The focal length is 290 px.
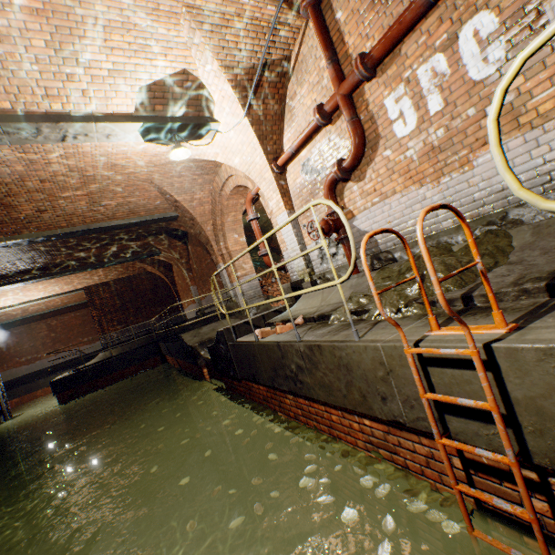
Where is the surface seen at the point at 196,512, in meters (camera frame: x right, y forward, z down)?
(-2.44, 8.66, 7.07)

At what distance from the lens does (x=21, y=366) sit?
2257cm

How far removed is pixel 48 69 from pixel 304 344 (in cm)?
513

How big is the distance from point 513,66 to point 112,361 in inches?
691

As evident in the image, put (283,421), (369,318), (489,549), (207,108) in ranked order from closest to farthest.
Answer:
1. (489,549)
2. (369,318)
3. (283,421)
4. (207,108)

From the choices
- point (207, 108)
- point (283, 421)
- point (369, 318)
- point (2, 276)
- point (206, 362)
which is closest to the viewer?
point (369, 318)

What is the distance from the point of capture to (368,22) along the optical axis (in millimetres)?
4068

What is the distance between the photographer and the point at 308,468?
301cm

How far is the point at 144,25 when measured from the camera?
4.11 m

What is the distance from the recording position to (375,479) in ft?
8.38

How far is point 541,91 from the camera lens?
2.84 m

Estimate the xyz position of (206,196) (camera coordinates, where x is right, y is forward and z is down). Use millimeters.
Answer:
(-2413, 9935, -2750)

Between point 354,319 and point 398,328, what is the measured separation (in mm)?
1694

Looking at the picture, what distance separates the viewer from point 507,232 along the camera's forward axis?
3.15m

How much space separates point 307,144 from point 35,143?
4.71m

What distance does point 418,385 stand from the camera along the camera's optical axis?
6.36 feet

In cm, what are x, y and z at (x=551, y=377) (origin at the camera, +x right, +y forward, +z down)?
(133, 141, 49)

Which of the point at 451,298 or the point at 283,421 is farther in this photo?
the point at 283,421

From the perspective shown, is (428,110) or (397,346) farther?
(428,110)

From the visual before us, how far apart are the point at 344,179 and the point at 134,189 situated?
6.39 m

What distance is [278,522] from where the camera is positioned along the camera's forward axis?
6.24 m

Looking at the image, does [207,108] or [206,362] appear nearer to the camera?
[207,108]

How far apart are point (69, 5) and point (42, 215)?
19.6 ft
